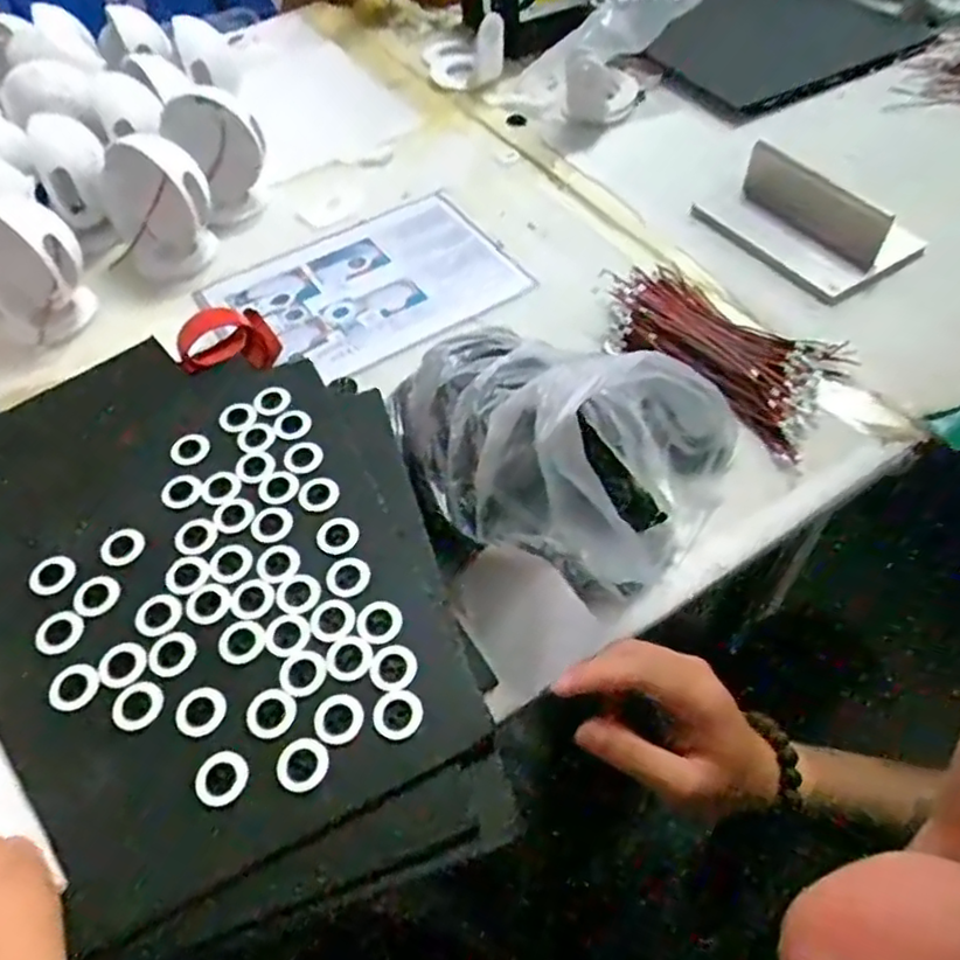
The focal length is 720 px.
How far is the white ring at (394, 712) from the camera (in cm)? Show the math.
Edge pixels: (397, 690), (397, 742)
Real span ~ 3.0 cm
Span in pixels = 742 - 690 = 52 px
Depth = focal length * real span / span in pixels = 720 * 3.0 / 52 = 41.5 cm
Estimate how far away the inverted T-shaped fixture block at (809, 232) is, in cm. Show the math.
Edge pixels: (752, 146), (920, 256)
Real span ~ 21.2 cm
Span in pixels = sqrt((920 - 752)**2 + (256 - 146)**2) = 201 px
Depth = focal length * real span / span in pixels = 720 * 21.2 / 201 = 75.9 cm
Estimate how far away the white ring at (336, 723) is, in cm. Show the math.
Edge pixels: (339, 693), (339, 746)
Real span ~ 3.1 cm
Span in pixels = 746 - 693 = 53 px
Depth = focal length * real span / span in pixels = 720 * 3.1 / 53 = 42.1 cm
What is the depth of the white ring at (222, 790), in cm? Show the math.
Edge pixels: (221, 751), (221, 808)
Real span ~ 3.2 cm
Span in pixels = 808 - 751 = 57 px
Depth = focal length * real span / span in pixels = 720 * 3.2 / 57 = 40.4 cm
